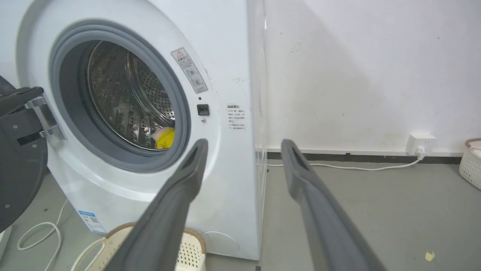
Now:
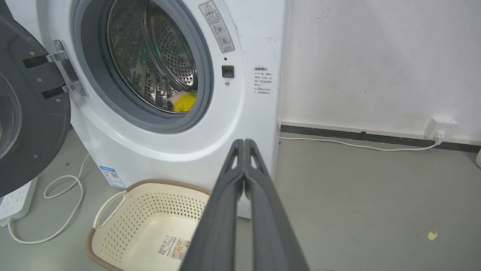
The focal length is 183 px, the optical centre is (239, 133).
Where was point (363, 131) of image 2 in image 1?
[347, 153]
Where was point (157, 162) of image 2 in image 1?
[138, 203]
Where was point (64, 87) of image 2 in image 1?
[41, 132]
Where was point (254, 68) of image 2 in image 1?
[226, 106]
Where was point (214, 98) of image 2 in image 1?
[191, 136]
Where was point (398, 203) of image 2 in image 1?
[391, 224]
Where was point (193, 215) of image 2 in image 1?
[179, 259]
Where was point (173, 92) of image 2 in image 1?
[157, 127]
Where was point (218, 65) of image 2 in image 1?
[193, 104]
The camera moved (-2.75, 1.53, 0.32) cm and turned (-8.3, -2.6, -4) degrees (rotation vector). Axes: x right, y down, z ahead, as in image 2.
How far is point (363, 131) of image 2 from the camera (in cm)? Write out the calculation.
In image 1: (347, 153)
Lens distortion: small
Corrected for the turn = (347, 153) rotated by (8.3, 2.6, 4) degrees = (357, 135)
Shift in x = 357 − 363 = -6 px, too small to triangulate
Depth by eye ≈ 86.5 cm
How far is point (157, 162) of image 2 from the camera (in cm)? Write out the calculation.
In image 1: (138, 203)
Lens distortion: small
Corrected for the turn = (138, 203) rotated by (8.3, 2.6, 4) degrees = (149, 166)
Shift in x = 149 − 157 = -8 px, too small to triangulate
Depth by eye ≈ 53.3 cm
